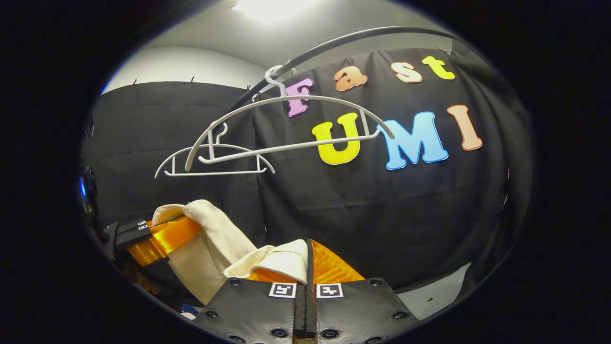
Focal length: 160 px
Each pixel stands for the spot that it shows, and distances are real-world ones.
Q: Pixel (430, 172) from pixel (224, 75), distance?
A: 257.7 centimeters.
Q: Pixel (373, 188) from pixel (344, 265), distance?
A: 68.0 centimeters.
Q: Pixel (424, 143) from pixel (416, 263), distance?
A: 73.8 centimeters.
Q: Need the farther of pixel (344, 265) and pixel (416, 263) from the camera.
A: Pixel (416, 263).
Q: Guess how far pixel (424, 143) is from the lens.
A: 56.6 centimeters.
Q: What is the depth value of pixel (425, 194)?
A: 56.5 centimeters.
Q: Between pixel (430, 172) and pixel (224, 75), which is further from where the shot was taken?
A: Pixel (224, 75).
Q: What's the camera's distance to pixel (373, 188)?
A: 70.3 centimeters.
